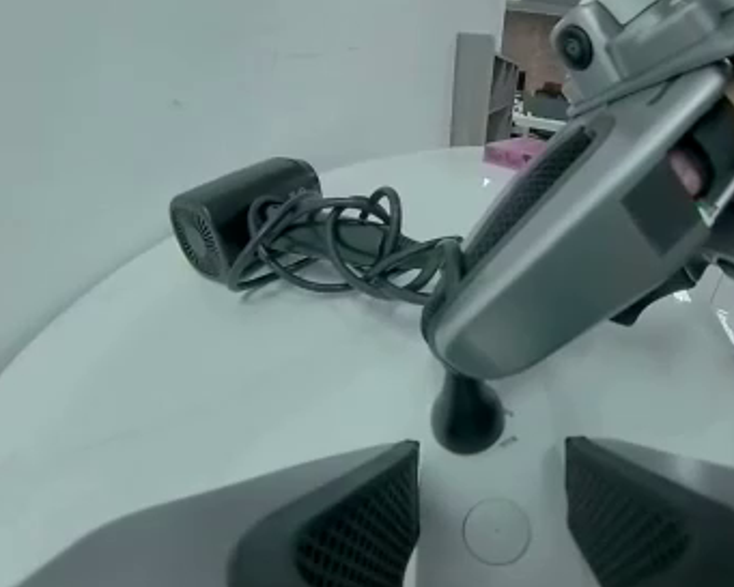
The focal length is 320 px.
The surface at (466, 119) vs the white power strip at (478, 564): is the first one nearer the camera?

no

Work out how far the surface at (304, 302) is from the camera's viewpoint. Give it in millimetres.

242 millimetres

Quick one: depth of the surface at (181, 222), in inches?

10 inches

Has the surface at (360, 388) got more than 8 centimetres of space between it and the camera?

yes

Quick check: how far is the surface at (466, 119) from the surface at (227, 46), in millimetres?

984 millimetres

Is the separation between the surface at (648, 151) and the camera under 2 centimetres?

no

